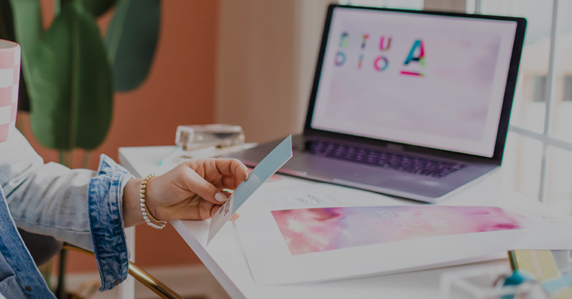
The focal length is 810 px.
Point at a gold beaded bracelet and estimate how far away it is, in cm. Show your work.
Position in the image: (145, 206)
Opposite edges: (143, 179), (154, 228)
Size in pixels = √((154 − 143)² + (228 − 179)²) = 50 px
Physical size ≈ 6.1 cm
Distance from the camera = focal length × physical size ÷ size in pixels = 810 × 6.1 ÷ 50 = 98.8 cm
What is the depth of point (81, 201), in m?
1.004
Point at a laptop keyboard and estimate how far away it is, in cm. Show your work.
Position in the image: (384, 159)
Opposite edges: (306, 148), (462, 167)
Size in pixels = √((462 − 306)² + (167 − 148)²) = 157 px
Physical size ≈ 22.4 cm
Distance from the camera = focal length × physical size ÷ size in pixels = 810 × 22.4 ÷ 157 = 115.6 cm
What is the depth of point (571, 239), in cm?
87.9
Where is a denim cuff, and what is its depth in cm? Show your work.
Position in the image: (108, 221)
Opposite edges: (105, 154), (110, 288)
Size in pixels = √((110 − 105)² + (288 − 154)²) = 134 px
Physical size ≈ 16.4 cm
Distance from the camera = focal length × physical size ÷ size in pixels = 810 × 16.4 ÷ 134 = 99.1 cm
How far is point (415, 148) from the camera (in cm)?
119.3
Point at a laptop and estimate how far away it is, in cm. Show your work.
Position in the image: (406, 101)
Opposite edges: (249, 165), (521, 50)
Size in pixels = √((521 − 249)² + (165 − 50)²) = 295 px
Physical size ≈ 43.2 cm
Distance from the camera = focal length × physical size ÷ size in pixels = 810 × 43.2 ÷ 295 = 118.6 cm
